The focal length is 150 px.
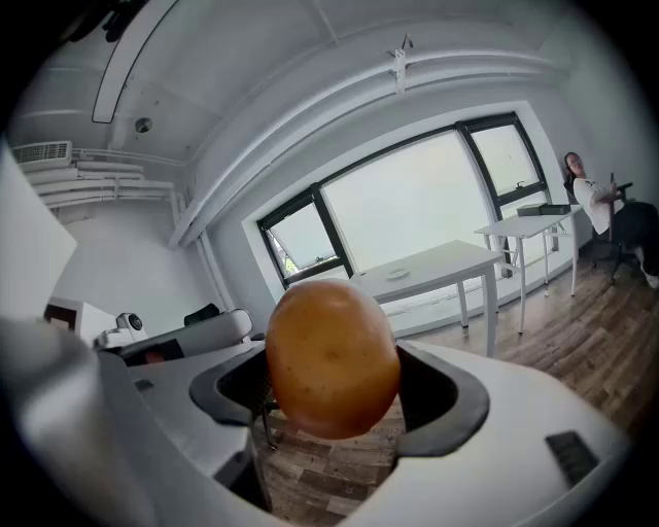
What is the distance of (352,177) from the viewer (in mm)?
1471

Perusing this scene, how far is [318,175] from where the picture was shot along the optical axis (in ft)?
4.51

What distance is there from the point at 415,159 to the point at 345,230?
1.01 metres

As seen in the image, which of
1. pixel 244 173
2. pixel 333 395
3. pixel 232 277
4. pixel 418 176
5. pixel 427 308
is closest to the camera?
pixel 333 395

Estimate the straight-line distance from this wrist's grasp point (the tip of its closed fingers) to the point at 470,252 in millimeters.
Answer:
930

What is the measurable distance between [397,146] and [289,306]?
1712 mm

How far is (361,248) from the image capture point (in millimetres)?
1616

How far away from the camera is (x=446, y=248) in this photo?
2.972 ft

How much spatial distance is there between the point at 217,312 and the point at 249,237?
2.940ft

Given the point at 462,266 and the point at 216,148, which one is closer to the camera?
the point at 462,266

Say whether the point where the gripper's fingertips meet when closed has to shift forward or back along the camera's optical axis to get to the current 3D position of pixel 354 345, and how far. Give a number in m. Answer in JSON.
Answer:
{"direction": "back", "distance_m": 0.037}

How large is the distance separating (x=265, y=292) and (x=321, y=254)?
838mm

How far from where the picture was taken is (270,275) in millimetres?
1794

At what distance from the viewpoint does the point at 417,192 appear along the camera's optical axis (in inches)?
51.49

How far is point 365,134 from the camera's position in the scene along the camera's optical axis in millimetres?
1044

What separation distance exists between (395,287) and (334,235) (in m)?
1.01

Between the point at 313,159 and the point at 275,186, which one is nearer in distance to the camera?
the point at 313,159

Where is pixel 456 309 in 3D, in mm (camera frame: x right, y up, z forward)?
(1173, -439, 1202)

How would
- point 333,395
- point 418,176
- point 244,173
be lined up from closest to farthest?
point 333,395, point 244,173, point 418,176

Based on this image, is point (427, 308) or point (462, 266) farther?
point (427, 308)

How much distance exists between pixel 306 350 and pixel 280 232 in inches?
80.51

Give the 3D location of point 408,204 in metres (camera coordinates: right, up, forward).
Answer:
(0.737, 0.564, 1.363)

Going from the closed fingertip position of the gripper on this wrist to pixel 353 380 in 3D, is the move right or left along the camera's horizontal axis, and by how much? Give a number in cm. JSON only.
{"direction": "right", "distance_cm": 1.7}

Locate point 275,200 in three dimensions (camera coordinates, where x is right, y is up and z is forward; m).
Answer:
(-0.593, 0.659, 1.521)

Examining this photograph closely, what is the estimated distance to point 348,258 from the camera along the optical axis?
1604 millimetres

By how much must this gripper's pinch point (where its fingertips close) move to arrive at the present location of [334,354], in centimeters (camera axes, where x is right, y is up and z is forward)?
(0.8, 1.0, -3.9)

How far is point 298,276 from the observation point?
1875 millimetres
